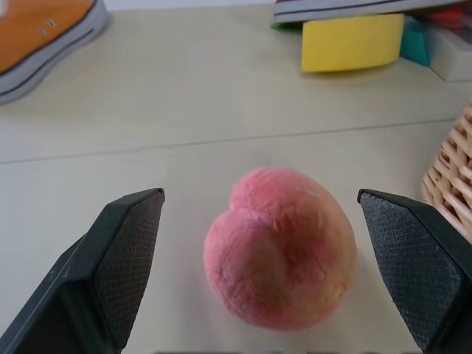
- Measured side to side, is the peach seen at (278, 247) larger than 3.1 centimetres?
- Yes
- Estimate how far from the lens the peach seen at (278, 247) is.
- 0.111 metres
